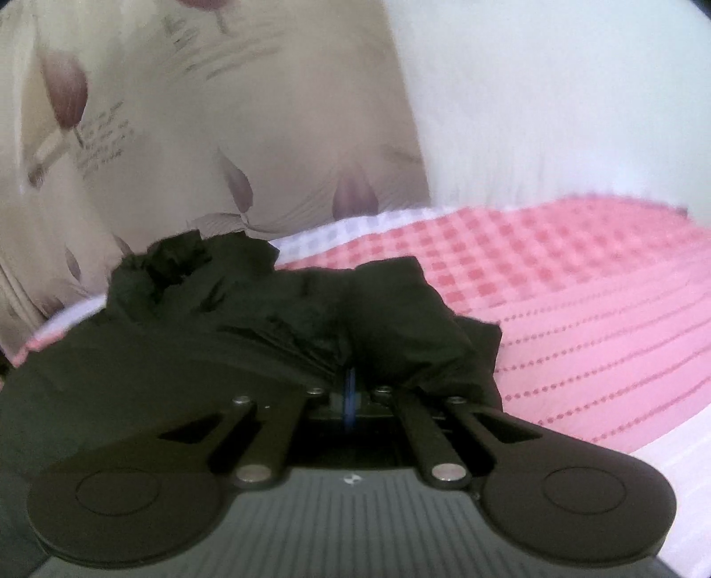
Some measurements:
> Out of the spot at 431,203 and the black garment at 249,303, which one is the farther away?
It would be the spot at 431,203.
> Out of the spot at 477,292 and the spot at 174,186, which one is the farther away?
It would be the spot at 174,186.
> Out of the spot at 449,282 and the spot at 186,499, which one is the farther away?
It would be the spot at 449,282.
